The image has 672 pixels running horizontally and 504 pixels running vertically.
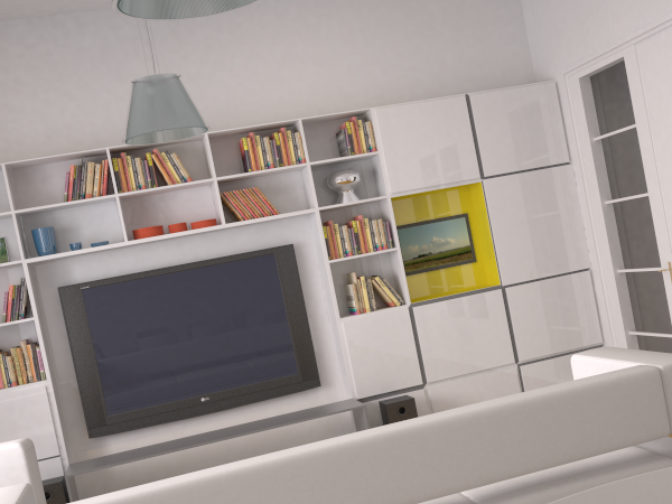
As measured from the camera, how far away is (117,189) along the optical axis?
22.7 ft

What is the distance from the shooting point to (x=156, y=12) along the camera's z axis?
3022 mm

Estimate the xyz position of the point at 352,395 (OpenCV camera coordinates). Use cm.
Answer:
(12, 104, 717)

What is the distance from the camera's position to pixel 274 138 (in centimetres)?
720

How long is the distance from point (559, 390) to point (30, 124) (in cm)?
494

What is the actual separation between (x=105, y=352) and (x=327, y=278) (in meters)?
1.63

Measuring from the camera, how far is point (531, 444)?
339 cm

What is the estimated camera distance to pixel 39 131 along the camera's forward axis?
23.6 feet

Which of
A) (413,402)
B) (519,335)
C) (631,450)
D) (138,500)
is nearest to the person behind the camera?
(138,500)

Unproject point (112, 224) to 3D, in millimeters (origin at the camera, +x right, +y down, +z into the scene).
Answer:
(-1568, -190, 7176)

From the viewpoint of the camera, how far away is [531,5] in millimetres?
7772

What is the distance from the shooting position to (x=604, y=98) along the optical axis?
747 cm

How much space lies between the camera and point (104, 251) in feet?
23.5

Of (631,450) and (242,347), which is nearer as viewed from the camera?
(631,450)

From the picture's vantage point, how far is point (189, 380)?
715 cm

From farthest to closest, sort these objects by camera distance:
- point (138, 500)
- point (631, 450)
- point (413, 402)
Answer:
point (413, 402)
point (631, 450)
point (138, 500)

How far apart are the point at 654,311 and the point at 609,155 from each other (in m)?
1.26

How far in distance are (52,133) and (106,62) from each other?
0.64 m

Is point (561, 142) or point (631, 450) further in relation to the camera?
point (561, 142)

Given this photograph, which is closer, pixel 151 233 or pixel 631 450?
pixel 631 450

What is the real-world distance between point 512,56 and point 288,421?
3.44 metres

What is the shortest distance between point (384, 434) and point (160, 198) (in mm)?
4307

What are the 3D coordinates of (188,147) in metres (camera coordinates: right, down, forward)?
(-1.05, -0.75, 7.30)
